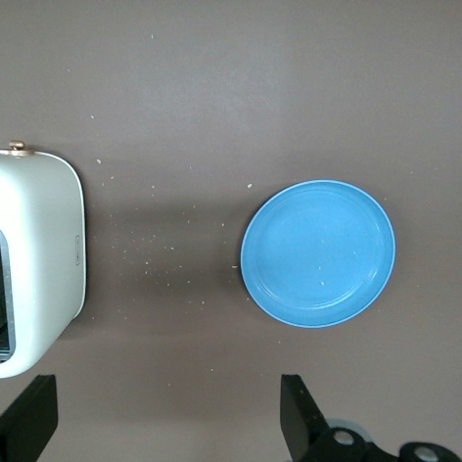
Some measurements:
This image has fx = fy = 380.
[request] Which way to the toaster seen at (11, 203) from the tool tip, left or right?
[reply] Left.
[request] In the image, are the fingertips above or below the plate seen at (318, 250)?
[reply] Below.
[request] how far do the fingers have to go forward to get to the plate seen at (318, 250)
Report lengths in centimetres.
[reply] 34.3 cm.
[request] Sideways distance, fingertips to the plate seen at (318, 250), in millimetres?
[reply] Right by 175 mm.
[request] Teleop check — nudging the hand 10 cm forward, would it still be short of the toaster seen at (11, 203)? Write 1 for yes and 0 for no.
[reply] 1
